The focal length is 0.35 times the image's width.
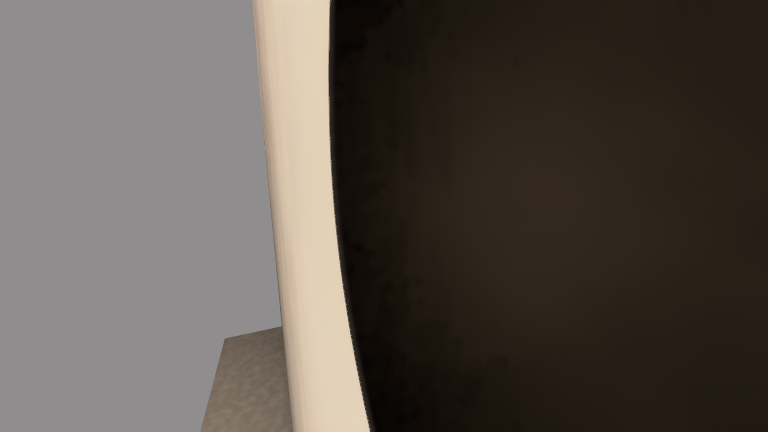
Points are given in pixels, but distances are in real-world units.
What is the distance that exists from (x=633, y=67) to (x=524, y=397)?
11.3cm

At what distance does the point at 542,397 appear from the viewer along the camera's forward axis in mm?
103

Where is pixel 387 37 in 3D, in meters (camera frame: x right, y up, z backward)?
(0.002, 0.121, -0.195)

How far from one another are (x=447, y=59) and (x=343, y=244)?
27.4cm

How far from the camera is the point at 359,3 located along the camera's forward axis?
0.239m

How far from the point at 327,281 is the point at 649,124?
0.084 metres

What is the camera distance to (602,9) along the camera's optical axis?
0.074 meters

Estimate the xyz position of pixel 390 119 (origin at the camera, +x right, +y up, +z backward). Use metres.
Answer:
(0.005, 0.068, -0.202)

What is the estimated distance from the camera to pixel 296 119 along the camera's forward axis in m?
0.036

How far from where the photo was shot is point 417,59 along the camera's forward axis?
0.530 ft

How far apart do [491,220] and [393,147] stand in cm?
10.4

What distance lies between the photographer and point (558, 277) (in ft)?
0.304

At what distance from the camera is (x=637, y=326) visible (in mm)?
73

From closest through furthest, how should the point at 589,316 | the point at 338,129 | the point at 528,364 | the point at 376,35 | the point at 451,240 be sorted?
the point at 589,316 < the point at 528,364 < the point at 451,240 < the point at 376,35 < the point at 338,129

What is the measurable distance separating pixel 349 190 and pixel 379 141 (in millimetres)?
107

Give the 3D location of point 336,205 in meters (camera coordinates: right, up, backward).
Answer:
(-0.064, 0.014, -0.391)

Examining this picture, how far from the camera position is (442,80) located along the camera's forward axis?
141 millimetres

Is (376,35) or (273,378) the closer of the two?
(376,35)

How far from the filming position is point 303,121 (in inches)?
1.18

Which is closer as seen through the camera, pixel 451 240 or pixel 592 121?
pixel 592 121

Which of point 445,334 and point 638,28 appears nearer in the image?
point 638,28

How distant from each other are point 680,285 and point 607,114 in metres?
0.044

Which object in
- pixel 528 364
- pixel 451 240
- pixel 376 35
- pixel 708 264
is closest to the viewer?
pixel 708 264
